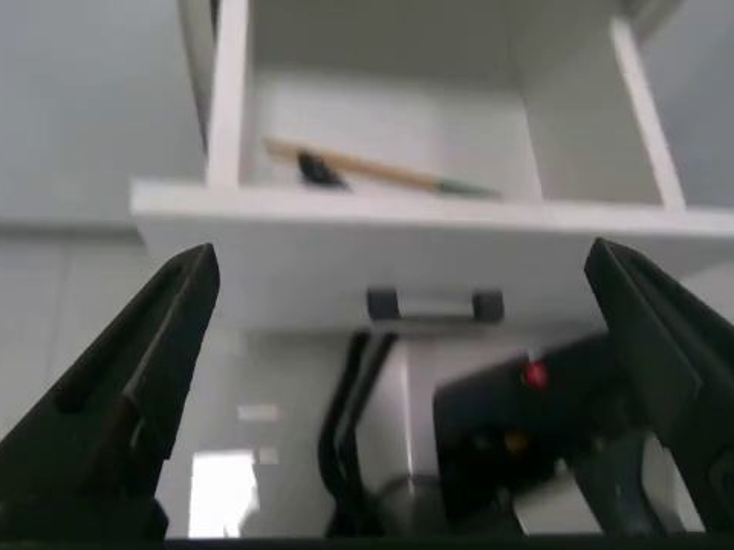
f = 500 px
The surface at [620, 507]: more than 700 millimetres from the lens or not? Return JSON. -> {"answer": false}
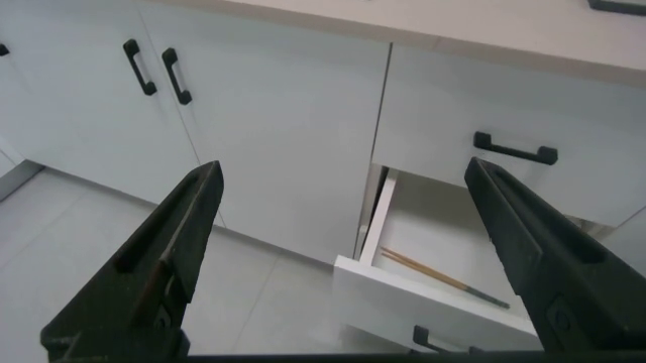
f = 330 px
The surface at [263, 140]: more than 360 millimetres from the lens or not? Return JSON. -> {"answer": true}
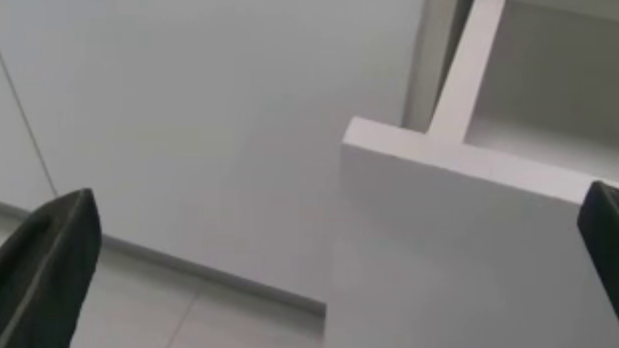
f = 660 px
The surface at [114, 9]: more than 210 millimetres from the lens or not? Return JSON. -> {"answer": true}
